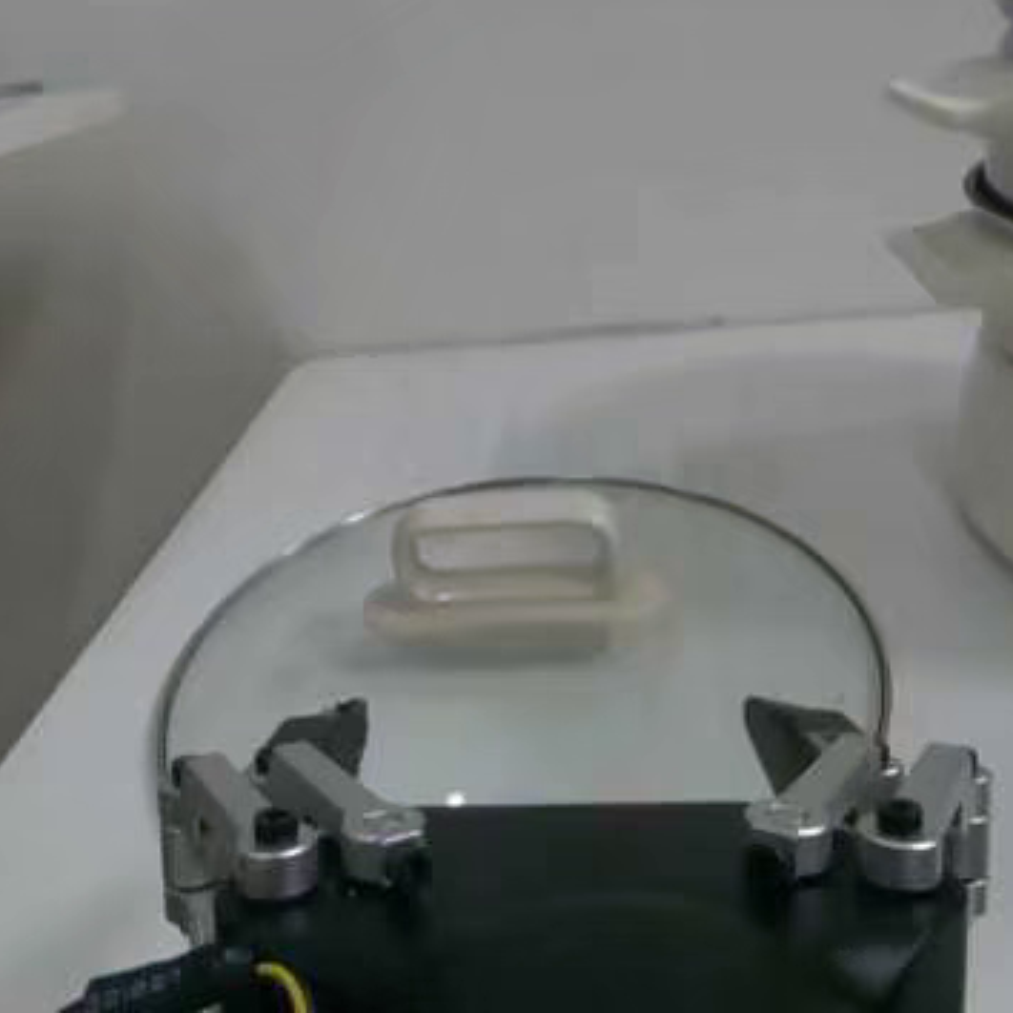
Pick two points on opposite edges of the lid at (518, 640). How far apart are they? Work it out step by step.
Actual size ≈ 29.1 cm
Edge pixels: (190, 640), (879, 640)
Apparent size = 879 − 190 = 689 px
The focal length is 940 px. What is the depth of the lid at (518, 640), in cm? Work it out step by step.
Depth = focal length × actual size ÷ apparent size = 940 × 29.1 ÷ 689 = 39.7 cm
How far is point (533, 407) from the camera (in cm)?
60.6
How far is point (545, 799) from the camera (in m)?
0.318
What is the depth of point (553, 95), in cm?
63.8
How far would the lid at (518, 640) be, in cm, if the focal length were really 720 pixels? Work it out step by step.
Depth = focal length × actual size ÷ apparent size = 720 × 29.1 ÷ 689 = 30.4 cm
